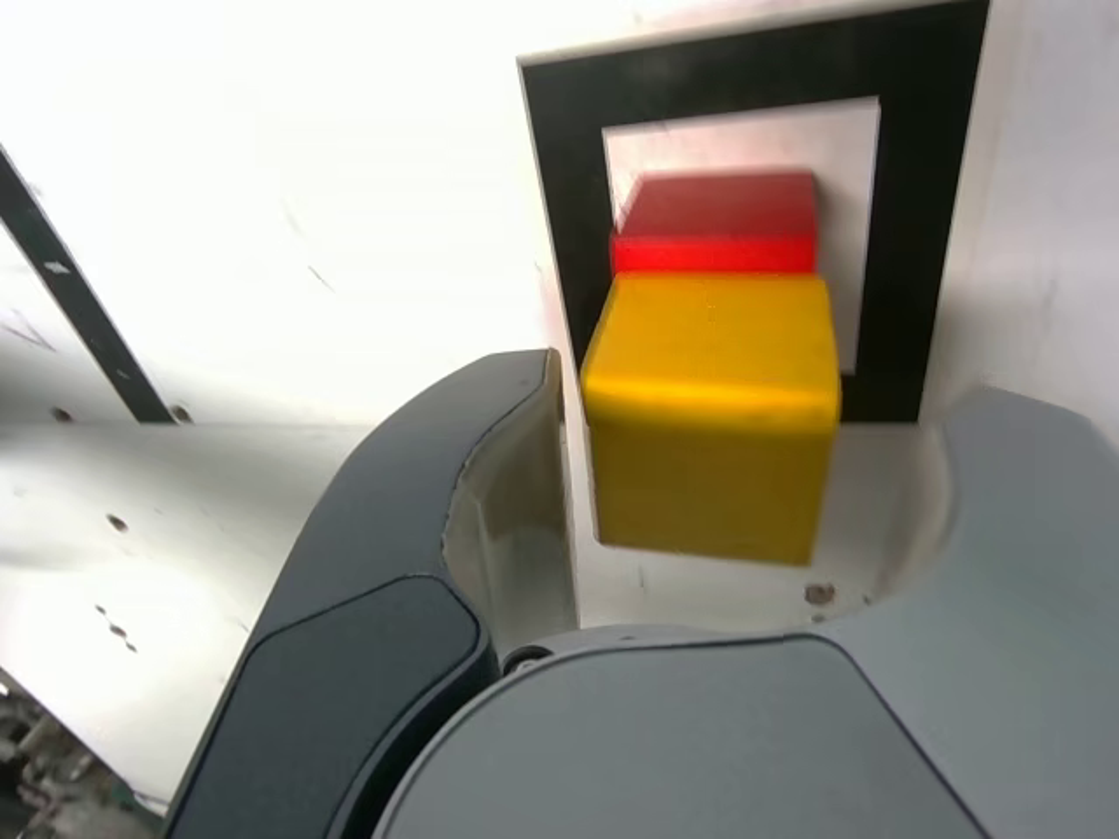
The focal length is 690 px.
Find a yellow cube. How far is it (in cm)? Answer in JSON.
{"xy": [708, 367], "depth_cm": 11.2}
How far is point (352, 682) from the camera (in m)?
0.07
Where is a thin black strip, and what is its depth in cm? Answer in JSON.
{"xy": [145, 401], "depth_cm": 26.8}
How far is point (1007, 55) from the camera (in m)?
0.14
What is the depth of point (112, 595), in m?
0.38
